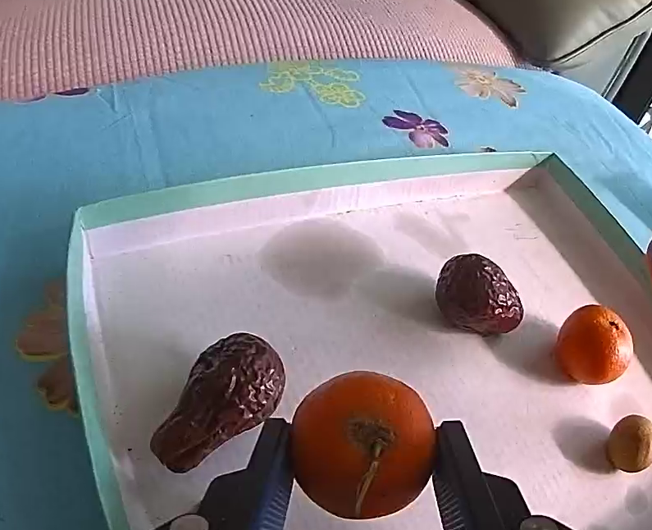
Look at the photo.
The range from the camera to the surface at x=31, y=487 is 15 centimeters.
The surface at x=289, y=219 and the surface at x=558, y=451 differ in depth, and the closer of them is the surface at x=558, y=451.
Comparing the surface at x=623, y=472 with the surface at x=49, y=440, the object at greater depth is the surface at x=623, y=472.
